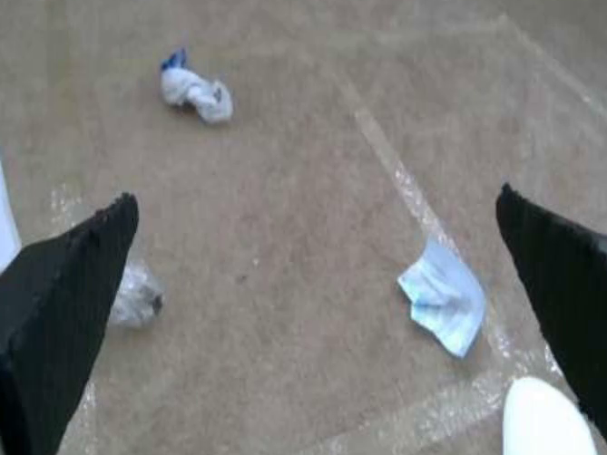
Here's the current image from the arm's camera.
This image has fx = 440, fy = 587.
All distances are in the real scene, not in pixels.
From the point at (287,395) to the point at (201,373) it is 0.10 meters.
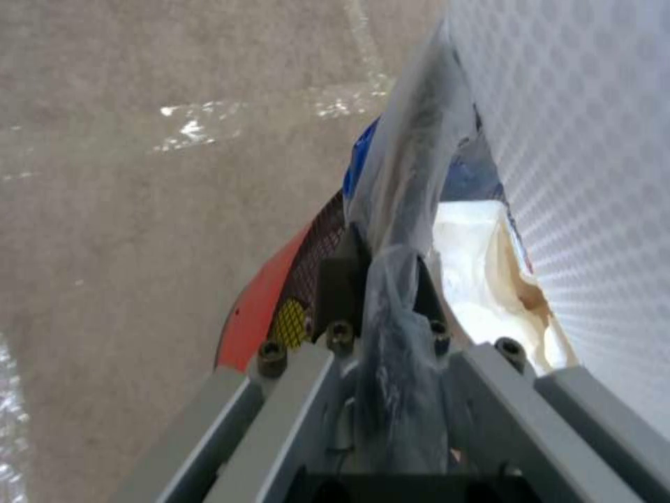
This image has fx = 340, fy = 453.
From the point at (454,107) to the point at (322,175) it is 0.39 meters.
